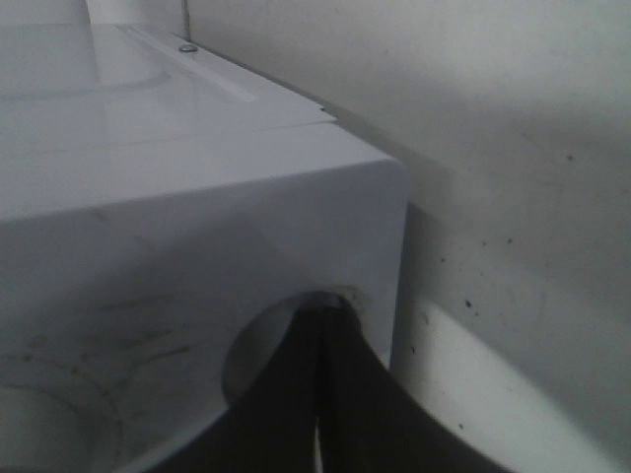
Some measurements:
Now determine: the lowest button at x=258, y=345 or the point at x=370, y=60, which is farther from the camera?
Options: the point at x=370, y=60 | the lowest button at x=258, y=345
the point at x=370, y=60
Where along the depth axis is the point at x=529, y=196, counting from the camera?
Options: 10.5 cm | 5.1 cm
10.5 cm
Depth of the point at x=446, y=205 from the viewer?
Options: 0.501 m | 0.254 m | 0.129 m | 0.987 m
0.129 m
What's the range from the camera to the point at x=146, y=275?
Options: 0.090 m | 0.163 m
0.090 m
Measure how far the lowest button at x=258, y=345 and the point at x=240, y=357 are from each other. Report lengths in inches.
0.2 in
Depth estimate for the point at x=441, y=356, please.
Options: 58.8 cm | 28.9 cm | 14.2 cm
14.2 cm
